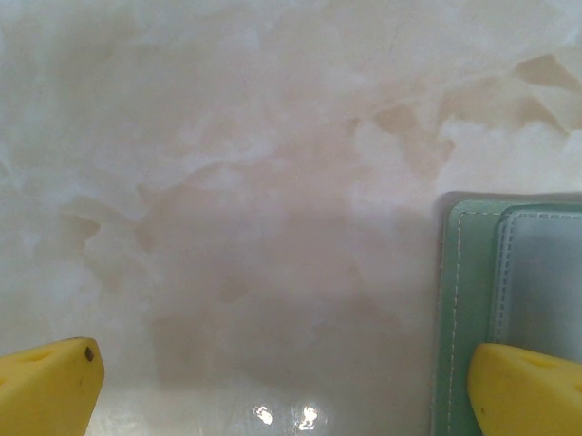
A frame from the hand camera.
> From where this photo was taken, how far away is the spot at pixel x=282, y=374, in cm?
10.4 cm
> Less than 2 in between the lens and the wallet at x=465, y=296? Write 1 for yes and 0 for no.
0
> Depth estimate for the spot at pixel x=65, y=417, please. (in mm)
78 mm
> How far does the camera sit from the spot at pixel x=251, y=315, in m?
0.105 m
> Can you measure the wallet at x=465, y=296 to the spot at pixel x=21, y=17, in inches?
6.0 in
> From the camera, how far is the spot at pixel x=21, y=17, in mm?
113 mm
